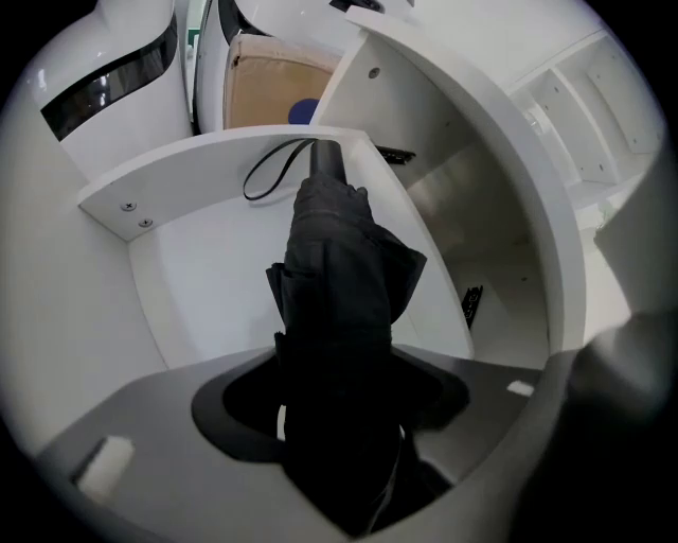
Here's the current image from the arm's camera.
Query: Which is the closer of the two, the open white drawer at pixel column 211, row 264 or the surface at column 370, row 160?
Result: the open white drawer at pixel column 211, row 264
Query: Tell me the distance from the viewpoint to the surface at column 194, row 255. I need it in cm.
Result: roughly 12.9 cm
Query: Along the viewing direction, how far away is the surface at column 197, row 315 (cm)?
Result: roughly 11.9 cm
